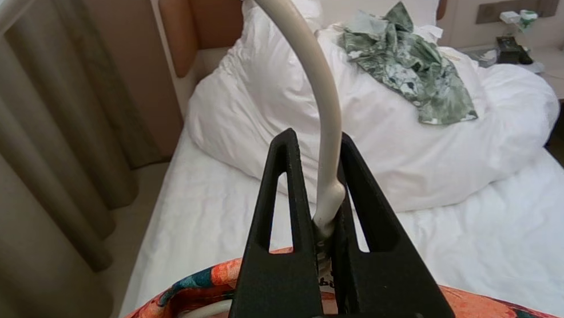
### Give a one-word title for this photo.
Bedroom

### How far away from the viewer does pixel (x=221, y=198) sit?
Roughly 112.5 cm

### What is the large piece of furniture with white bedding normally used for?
It is normally used for sleeping or resting.

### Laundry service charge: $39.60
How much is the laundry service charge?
$39.60

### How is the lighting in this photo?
The lighting is soft and somewhat dim, with darker areas near the curtain.

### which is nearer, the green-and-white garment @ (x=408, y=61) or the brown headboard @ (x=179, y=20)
The green-and-white garment

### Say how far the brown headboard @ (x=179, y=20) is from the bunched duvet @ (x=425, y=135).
Roughly 103.0 cm

